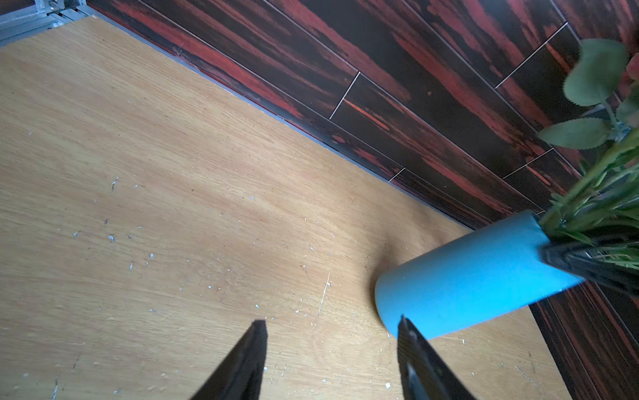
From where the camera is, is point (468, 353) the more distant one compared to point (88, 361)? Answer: yes
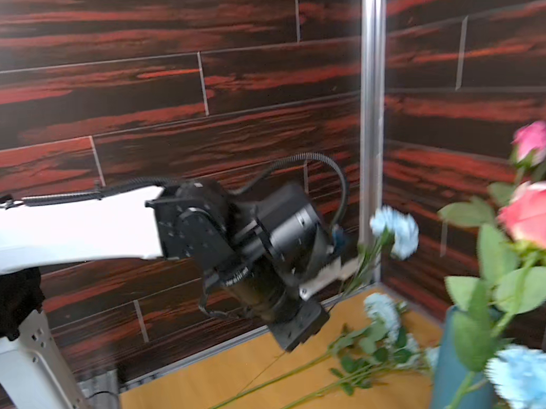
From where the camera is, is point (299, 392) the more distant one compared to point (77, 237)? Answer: yes
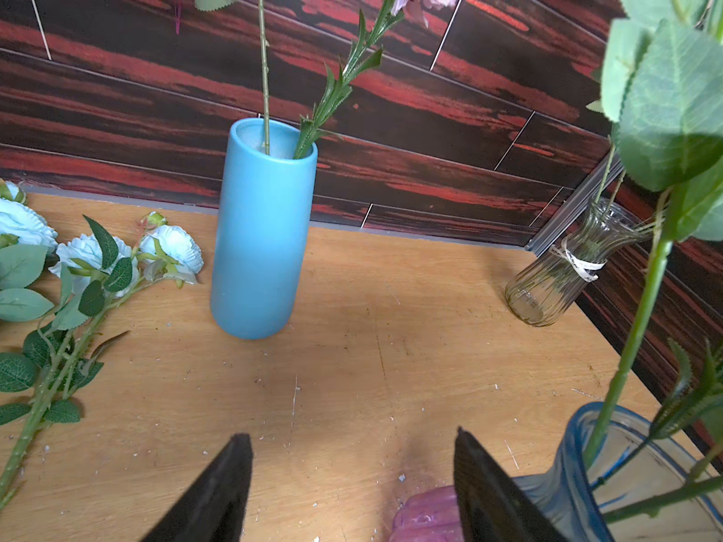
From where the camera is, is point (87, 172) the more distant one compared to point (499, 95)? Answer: no
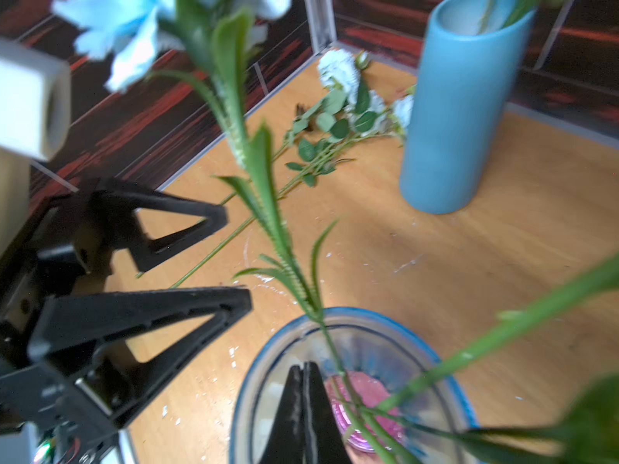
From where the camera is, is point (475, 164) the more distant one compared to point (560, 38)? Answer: no
